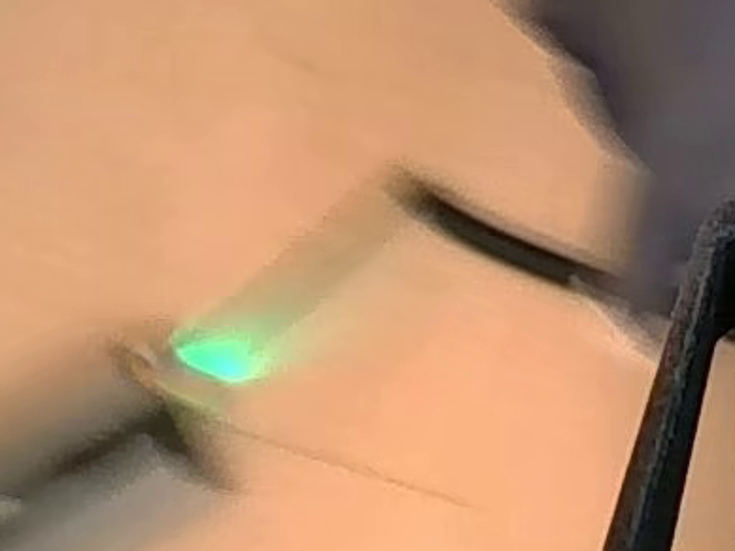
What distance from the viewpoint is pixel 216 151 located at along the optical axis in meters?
1.070

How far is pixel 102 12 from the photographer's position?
3.616 ft

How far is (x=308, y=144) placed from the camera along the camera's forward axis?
1053mm

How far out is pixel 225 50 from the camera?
107.9 centimetres

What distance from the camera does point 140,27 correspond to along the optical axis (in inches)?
43.10

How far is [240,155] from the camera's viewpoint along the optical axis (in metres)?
1.065

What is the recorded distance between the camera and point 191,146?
107.5 cm

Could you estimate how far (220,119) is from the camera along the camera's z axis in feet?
3.520
